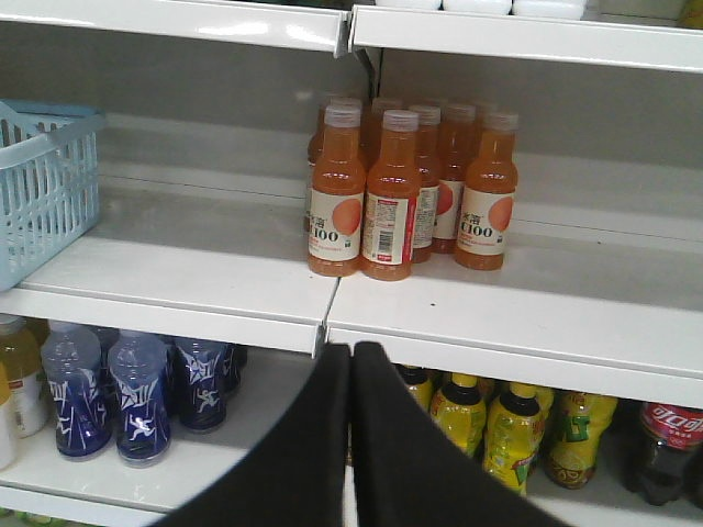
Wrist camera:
<question>How distant is the basket @ (43, 186) from the red-labelled bottle @ (664, 427)?</question>
<answer>80.1 cm</answer>
<question>Where along the depth axis is the red-labelled bottle @ (664, 427), counting from the camera?</question>
<answer>70.2 cm</answer>
<question>Depth estimate for the surface at (624, 35), please.</question>
<answer>40.8 cm</answer>
<question>Can you estimate how far the surface at (387, 67) is from the surface at (624, 35)?</question>
<answer>42.0 cm</answer>
<question>I'm checking: the basket @ (43, 186) further than 100 cm from the camera?</question>
<answer>No</answer>
<question>Who's farther from the camera here, the surface at (576, 27) or the surface at (387, 67)?</question>
<answer>The surface at (387, 67)</answer>
